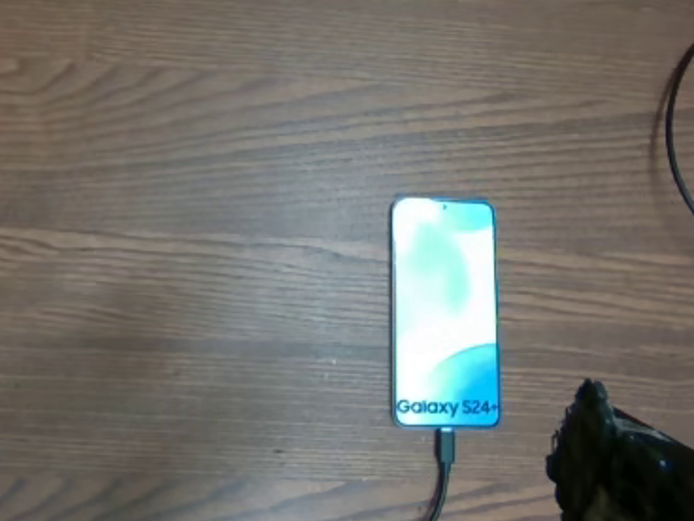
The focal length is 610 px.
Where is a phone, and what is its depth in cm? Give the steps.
Position in the image: (442, 229)
Edge pixels: (443, 198), (447, 424)
Apparent size = sqrt((447 - 443)^2 + (424 - 198)^2) = 226 px
True size: about 15.8 cm
Depth = focal length * true size / apparent size = 610 * 15.8 / 226 = 42.6 cm
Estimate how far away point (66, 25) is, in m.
0.450
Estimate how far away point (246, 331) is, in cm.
42.5
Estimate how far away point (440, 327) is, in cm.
43.2
